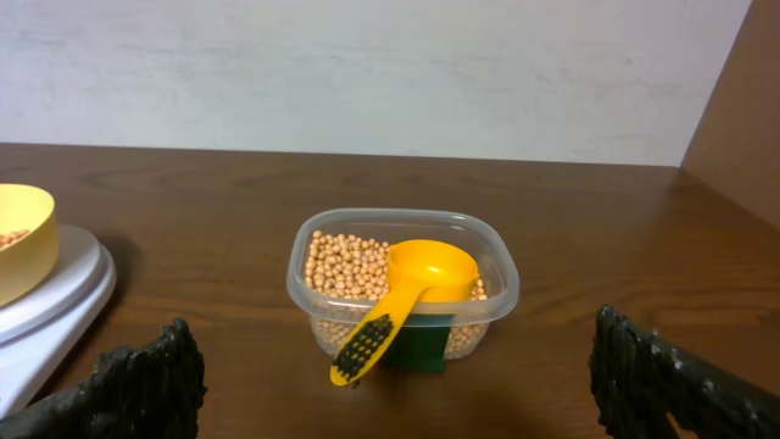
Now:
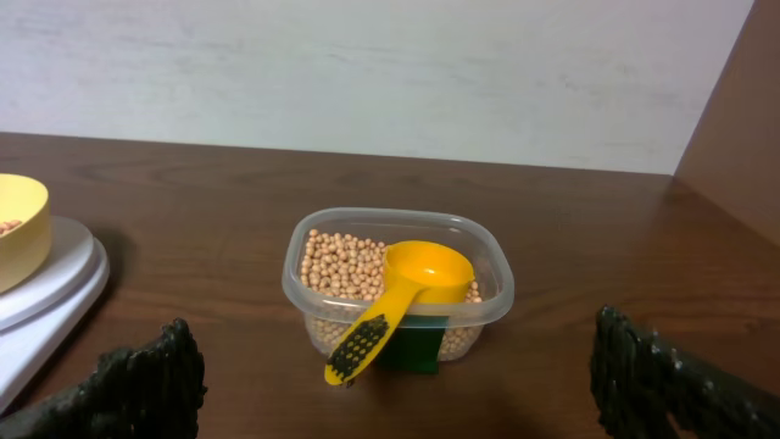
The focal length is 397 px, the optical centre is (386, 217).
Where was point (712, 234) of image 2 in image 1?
[719, 226]
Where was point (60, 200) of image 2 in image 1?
[66, 208]
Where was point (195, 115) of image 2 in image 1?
[197, 120]
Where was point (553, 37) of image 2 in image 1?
[553, 31]
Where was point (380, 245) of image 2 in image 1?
[384, 245]
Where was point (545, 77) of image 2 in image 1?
[546, 72]
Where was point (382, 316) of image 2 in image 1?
[386, 316]
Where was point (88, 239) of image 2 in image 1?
[95, 247]
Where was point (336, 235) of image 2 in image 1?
[340, 236]
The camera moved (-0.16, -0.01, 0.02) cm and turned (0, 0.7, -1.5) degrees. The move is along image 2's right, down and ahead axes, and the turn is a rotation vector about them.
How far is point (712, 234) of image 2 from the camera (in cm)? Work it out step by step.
Match in image 1: (719, 226)
Lens distortion: small
Corrected for the turn = (719, 226) rotated by (0, -0.7, 1.5) degrees = (710, 234)
Disparity in x = 710 - 712 = -2 px, too small to triangulate
Estimated depth ≈ 51.6 cm
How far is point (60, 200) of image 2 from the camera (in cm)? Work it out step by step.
Match in image 1: (66, 208)
Lens distortion: small
Corrected for the turn = (66, 208) rotated by (0, -0.7, 1.5) degrees = (58, 199)
Disparity in x = 58 - 60 = -2 px, too small to triangulate
Estimated depth ≈ 43.4 cm
